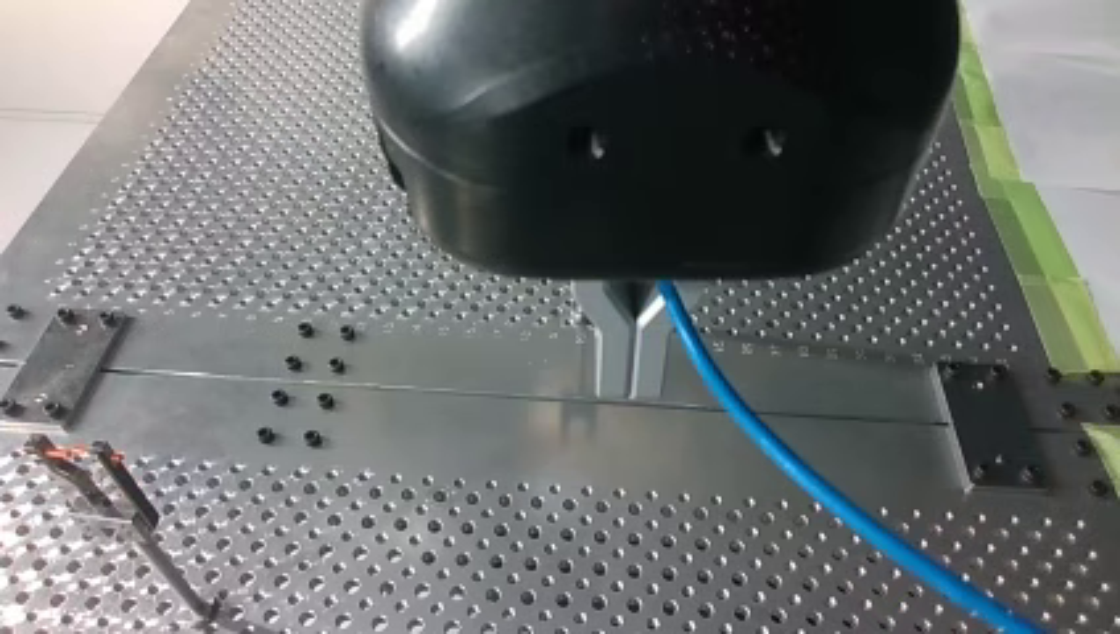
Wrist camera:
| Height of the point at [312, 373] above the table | 0.000 m |
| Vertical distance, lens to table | 0.440 m |
